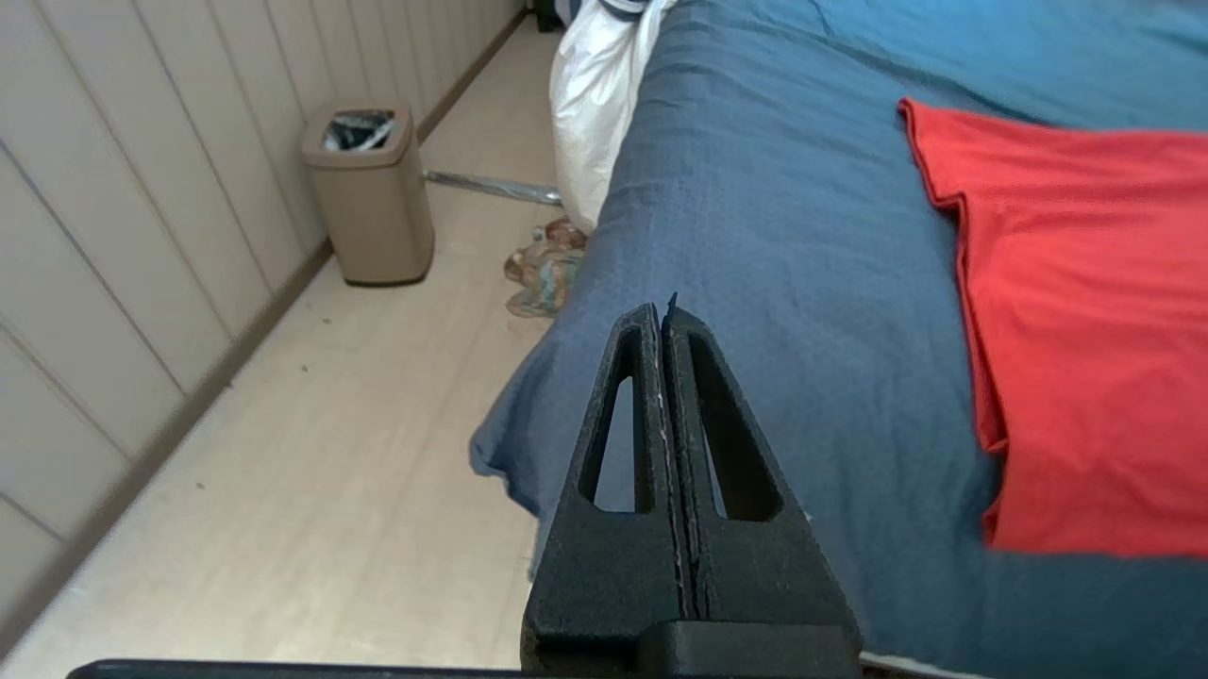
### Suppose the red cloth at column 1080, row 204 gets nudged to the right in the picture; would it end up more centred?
no

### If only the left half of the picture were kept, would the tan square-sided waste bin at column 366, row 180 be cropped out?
no

